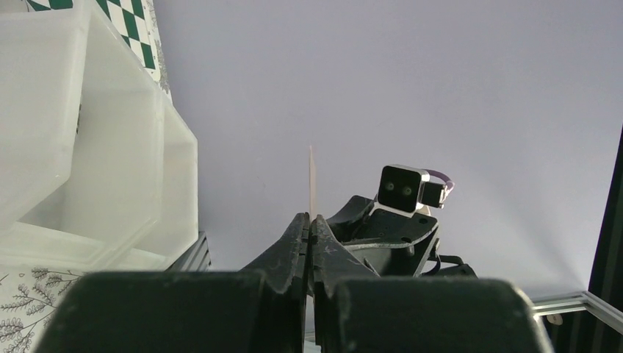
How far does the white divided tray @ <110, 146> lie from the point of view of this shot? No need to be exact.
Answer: 29 cm
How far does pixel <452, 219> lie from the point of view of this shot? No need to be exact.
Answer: 72 cm
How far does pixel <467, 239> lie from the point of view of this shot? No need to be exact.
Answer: 73 cm
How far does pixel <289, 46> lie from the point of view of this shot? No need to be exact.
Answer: 60 cm
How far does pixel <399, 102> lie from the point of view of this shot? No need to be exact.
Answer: 64 cm
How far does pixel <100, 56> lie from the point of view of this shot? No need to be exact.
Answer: 26 cm
